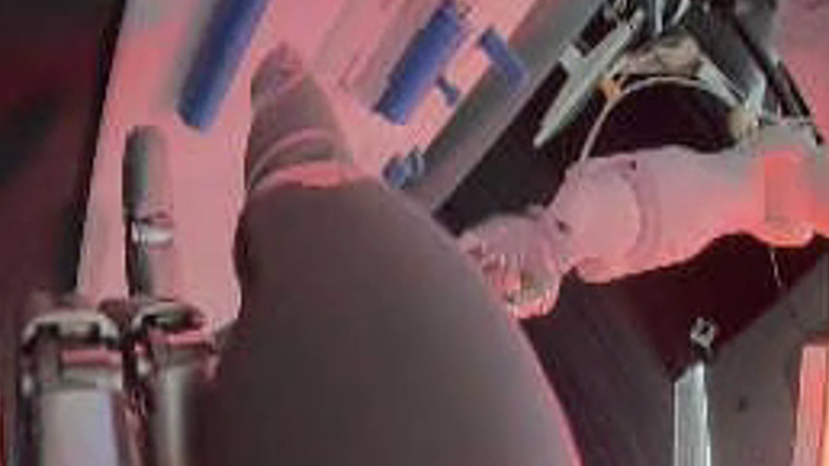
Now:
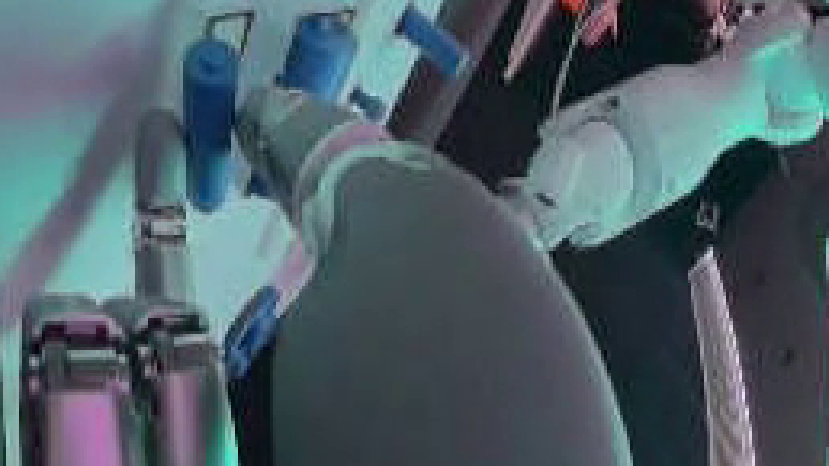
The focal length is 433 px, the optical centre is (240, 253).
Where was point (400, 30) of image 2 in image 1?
[479, 42]
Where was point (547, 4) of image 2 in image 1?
[586, 85]
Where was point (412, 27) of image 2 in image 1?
[490, 42]
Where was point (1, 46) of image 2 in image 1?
out of view
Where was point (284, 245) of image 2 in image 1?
hidden
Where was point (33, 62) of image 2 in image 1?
out of view
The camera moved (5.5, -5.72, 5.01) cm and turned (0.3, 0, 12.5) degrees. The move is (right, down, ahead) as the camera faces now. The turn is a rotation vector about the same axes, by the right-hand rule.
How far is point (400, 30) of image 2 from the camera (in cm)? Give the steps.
Match in image 1: (479, 42)
Lens distortion: too large to triangulate
Depth ≈ 24.1 cm
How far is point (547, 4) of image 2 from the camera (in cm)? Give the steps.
Match in image 1: (586, 85)
Lens distortion: too large to triangulate
Depth ≈ 123.9 cm
